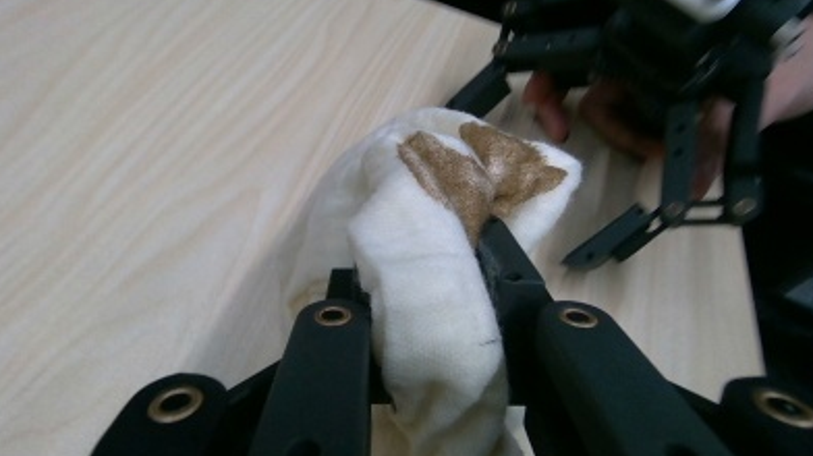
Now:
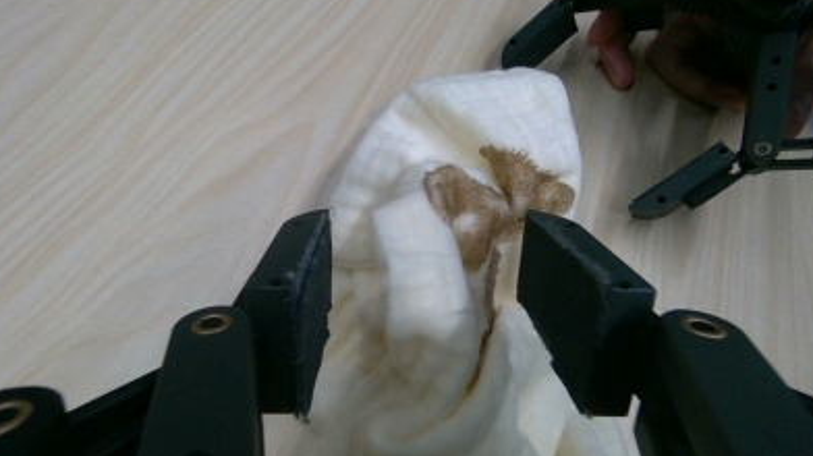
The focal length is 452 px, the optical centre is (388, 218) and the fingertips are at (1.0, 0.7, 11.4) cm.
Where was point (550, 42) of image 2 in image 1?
[485, 105]
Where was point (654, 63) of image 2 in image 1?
[587, 116]
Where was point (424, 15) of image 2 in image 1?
[370, 74]
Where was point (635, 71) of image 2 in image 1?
[569, 124]
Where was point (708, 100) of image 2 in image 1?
[636, 150]
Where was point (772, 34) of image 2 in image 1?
[676, 104]
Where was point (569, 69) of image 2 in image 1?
[509, 123]
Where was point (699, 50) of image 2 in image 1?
[625, 106]
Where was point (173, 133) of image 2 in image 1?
[117, 205]
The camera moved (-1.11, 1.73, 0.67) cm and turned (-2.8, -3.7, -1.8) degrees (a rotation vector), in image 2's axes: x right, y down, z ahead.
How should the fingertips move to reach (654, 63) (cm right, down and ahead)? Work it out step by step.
In image 1: (587, 116)
Lens distortion: small
Without the rotation = (587, 116) rotated by (2.8, 3.7, 1.8) degrees = (629, 96)
Shift in y = 96 - 63 = 33 px
Pixels from centre = 96 - 218 = -122 px
Depth = (focal length * move down - pixels from centre * move ahead) / shift = (452 * 1.73 - (-122) * 0.67) / 33 = (781.96 - (-81.74)) / 33 = 863.7 / 33 = 26.2 cm
Right of the camera: about 15.6 cm
Down from the camera: about -9.1 cm
Offset = (right, down, depth) - fingertips = (15.6, -9.1, 26.2) - (1.0, 0.7, 11.4) = (14.6, -9.8, 14.8) cm
Between the fingers? no
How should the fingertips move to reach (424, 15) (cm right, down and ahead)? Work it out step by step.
In image 1: (370, 74)
Lens distortion: small
Without the rotation = (370, 74) rotated by (2.8, 3.7, 1.8) degrees = (404, 49)
Shift in y = 49 - 15 = 34 px
Pixels from centre = 49 - 218 = -169 px
Depth = (focal length * move down - pixels from centre * move ahead) / shift = (452 * 1.73 - (-169) * 0.67) / 34 = (781.96 - (-113.23)) / 34 = 895.19 / 34 = 26.3 cm
Right of the camera = (x - centre x) * depth / focal length = (424 - 388) * 26.3 / 452 = 2.1 cm
Down from the camera = (y - centre y) * depth / focal length = (15 - 218) * 26.3 / 452 = -11.8 cm
Offset = (right, down, depth) - fingertips = (2.1, -11.8, 26.3) - (1.0, 0.7, 11.4) = (1.1, -12.5, 14.9) cm
Between the fingers? no
